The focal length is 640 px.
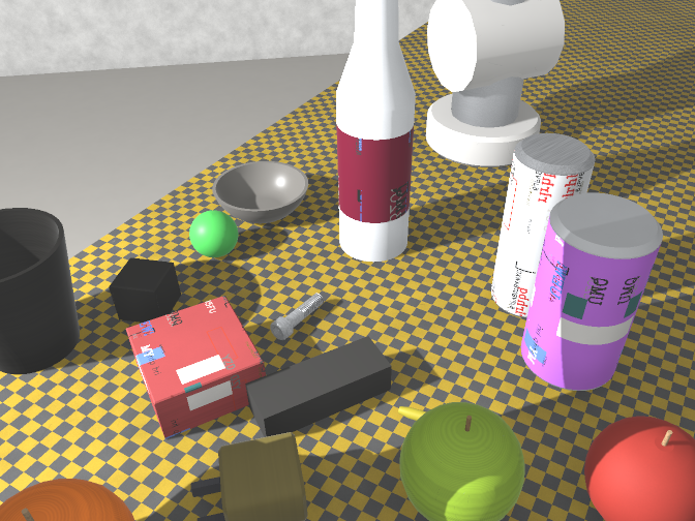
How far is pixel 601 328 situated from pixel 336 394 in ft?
0.558

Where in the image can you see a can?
(529, 208)

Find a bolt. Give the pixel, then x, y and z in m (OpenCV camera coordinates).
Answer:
(295, 317), at (-0.038, 0.042, 0.473)

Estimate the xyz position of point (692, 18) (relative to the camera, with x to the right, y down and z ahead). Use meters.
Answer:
(0.581, -0.409, 1.049)

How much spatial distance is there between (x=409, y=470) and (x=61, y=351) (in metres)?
0.266

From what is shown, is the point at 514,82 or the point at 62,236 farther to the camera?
the point at 514,82

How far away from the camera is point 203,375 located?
399 mm

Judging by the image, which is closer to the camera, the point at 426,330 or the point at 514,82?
the point at 426,330

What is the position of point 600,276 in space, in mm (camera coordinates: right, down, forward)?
(146, 9, 363)

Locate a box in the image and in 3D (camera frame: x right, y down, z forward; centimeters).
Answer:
[195, 364], at (-9.5, 6.5, 40.7)

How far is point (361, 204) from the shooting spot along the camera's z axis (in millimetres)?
509

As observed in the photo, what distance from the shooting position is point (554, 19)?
60.6 cm

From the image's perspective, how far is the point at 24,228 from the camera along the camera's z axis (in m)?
0.457

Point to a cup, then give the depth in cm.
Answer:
[16, 306], 40.7 cm

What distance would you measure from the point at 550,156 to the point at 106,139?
2320 mm

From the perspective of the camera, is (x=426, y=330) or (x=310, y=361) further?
(x=426, y=330)

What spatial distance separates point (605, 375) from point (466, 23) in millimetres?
347

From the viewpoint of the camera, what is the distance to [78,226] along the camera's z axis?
1.998 m

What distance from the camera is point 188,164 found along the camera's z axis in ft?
7.516

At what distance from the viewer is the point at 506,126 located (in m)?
0.662

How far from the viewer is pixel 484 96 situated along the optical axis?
0.641 metres
